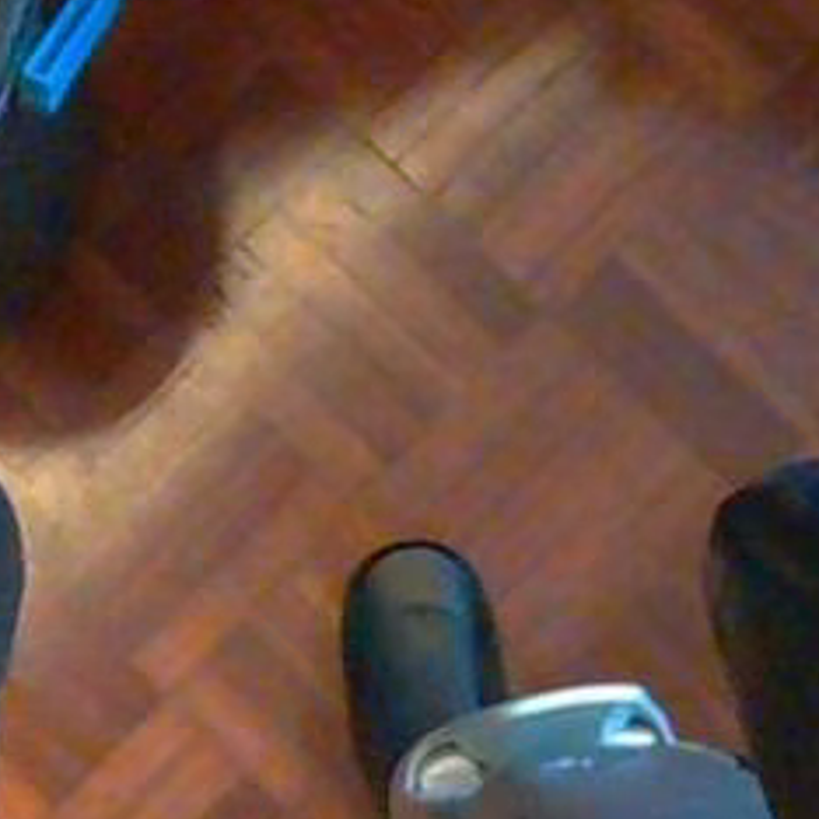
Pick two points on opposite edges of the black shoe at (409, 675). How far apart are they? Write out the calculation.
Physical size: about 6.6 cm
Opposite edges: (349, 686), (497, 661)
Size in pixels = sqrt((497 - 349)^2 + (686 - 661)^2) = 150 px
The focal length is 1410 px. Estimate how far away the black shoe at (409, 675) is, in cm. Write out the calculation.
Depth = focal length * physical size / size in pixels = 1410 * 6.6 / 150 = 62.0 cm
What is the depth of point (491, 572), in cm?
63.1
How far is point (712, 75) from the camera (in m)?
0.635
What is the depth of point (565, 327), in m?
0.633
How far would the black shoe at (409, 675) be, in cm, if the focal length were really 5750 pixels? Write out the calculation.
Depth = focal length * physical size / size in pixels = 5750 * 6.6 / 150 = 253.0 cm
